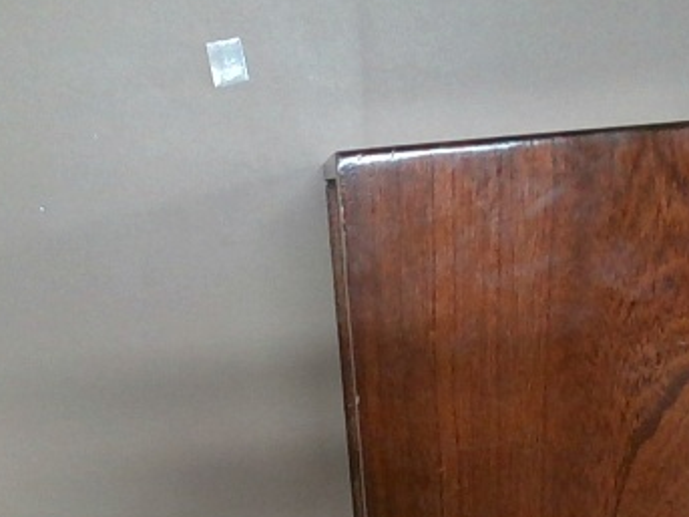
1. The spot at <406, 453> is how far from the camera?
Close to 14.2 in.
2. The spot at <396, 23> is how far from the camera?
Close to 21.7 in.
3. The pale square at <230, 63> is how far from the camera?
Close to 21.5 in.
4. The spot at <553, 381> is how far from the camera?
Close to 14.3 in.
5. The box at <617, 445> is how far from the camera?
Close to 14.5 in.
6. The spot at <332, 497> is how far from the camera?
Close to 22.7 in.
